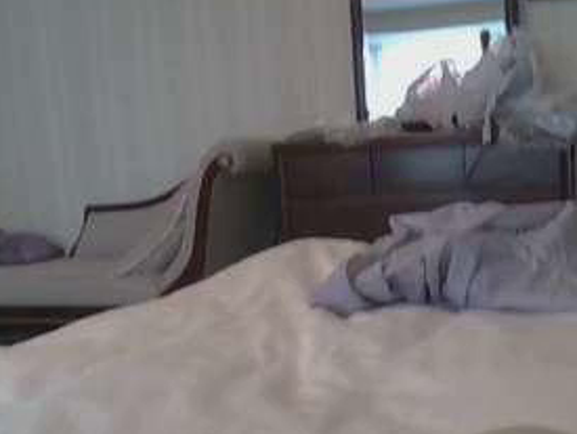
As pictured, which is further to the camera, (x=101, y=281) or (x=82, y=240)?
(x=82, y=240)

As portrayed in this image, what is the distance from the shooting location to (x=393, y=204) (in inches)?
124.62

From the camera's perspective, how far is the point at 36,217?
4360 mm

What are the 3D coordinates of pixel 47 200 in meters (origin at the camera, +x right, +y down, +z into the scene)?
(-1.208, -0.072, 4.330)

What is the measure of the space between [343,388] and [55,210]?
3.811 metres

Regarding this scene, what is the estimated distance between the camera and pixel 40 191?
4.339 m

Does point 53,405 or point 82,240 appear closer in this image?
point 53,405

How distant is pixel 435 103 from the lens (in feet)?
10.634

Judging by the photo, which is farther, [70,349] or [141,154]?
[141,154]

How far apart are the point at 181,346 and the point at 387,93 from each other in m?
2.839

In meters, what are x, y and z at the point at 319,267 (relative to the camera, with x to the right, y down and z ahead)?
(0.059, 0.093, 1.492)

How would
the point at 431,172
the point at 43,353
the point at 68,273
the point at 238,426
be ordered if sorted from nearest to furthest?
1. the point at 238,426
2. the point at 43,353
3. the point at 431,172
4. the point at 68,273

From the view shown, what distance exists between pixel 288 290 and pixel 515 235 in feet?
1.146

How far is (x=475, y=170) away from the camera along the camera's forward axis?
3.048 metres

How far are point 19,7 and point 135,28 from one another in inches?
25.32

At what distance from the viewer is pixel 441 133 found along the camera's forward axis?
3.090 meters

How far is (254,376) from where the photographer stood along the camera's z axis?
75.3 cm

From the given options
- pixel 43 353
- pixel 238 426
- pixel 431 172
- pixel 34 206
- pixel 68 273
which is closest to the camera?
pixel 238 426

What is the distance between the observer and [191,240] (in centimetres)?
321.7

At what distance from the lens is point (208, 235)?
3.227 m

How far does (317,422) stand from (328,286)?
46.6 centimetres

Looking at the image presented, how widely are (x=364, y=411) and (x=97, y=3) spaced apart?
12.405 feet

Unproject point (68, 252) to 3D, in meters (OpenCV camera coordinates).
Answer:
(-1.111, 0.193, 4.318)
